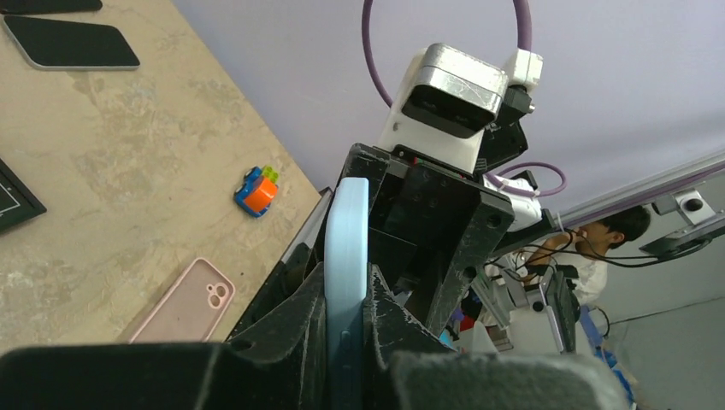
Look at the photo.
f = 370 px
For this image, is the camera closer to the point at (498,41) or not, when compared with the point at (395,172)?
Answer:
No
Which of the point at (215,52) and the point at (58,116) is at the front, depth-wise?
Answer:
The point at (58,116)
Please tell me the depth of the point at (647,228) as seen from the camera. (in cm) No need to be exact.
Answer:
Approximately 148 cm
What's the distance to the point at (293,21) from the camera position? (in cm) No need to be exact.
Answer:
Approximately 70 cm
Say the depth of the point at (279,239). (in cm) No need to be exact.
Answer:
Approximately 67 cm
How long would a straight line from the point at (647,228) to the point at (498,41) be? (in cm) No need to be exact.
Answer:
Approximately 128 cm
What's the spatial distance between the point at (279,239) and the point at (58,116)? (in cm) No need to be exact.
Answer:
Approximately 36 cm
